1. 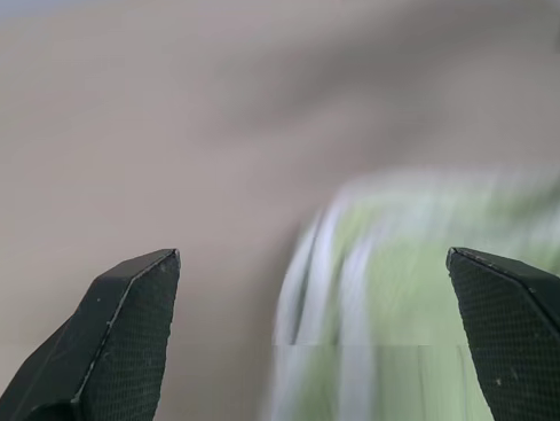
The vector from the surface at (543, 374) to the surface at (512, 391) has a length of 11 millimetres.
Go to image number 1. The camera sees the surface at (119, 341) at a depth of 67 millimetres.
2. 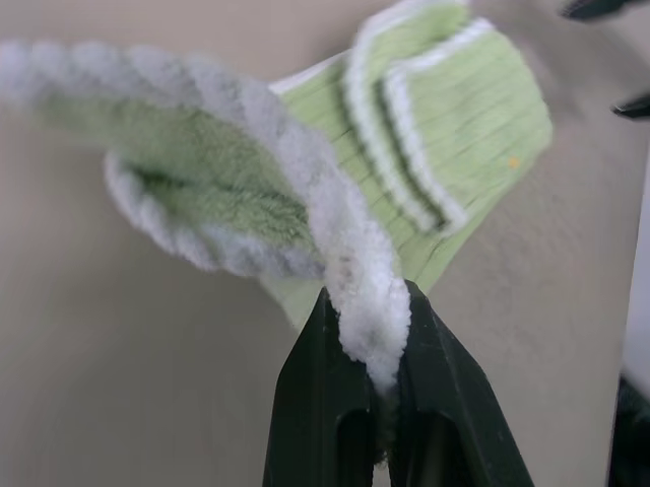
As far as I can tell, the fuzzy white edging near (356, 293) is 66 millimetres from the camera.
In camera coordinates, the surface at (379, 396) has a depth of 65 millimetres.
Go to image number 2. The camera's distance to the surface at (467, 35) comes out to 217 millimetres.
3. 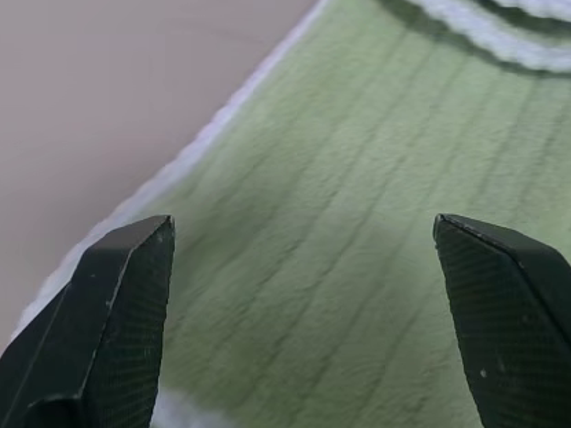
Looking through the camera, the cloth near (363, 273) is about 132 millimetres away.
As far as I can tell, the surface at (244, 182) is 142 millimetres from the camera.
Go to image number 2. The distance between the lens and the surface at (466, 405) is 60 millimetres.
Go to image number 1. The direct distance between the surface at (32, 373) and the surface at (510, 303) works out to 76 millimetres.
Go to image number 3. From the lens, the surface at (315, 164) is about 145 millimetres away.
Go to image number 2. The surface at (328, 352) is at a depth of 64 millimetres.
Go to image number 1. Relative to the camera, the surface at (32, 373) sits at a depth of 60 millimetres.
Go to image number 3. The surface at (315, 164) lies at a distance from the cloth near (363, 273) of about 32 millimetres.
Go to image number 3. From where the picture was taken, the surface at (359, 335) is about 123 millimetres away.
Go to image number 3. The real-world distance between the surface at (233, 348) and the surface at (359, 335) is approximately 28 millimetres.
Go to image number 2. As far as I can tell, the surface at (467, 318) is 195 millimetres from the camera.
